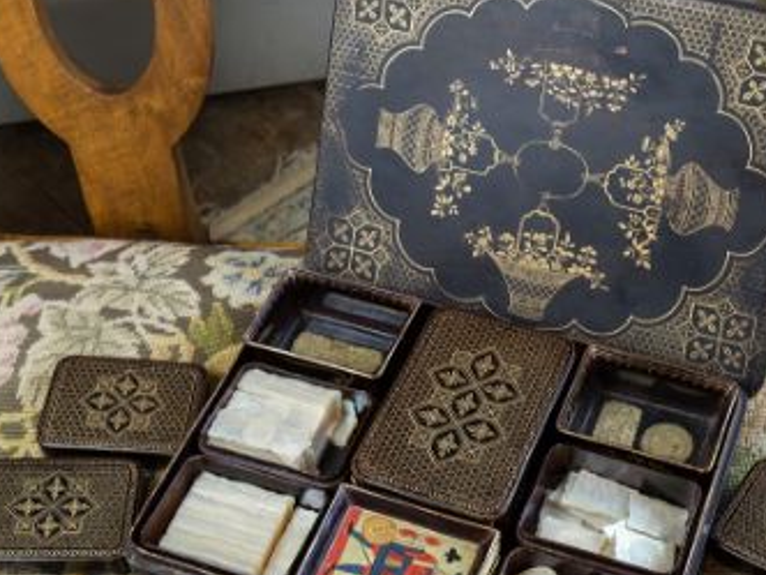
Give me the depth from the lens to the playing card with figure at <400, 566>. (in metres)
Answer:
It's roughly 1.04 m from the lens.
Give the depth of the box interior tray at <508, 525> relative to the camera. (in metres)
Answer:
I'd estimate 1.06 m.
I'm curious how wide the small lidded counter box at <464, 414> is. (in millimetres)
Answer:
Roughly 82 mm.
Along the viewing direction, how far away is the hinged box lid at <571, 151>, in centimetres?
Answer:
Close to 110 cm.
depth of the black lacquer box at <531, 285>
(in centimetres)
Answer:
113 cm from the camera.
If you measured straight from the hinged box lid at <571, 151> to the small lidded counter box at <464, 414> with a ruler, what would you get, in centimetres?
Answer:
I get 15 cm.
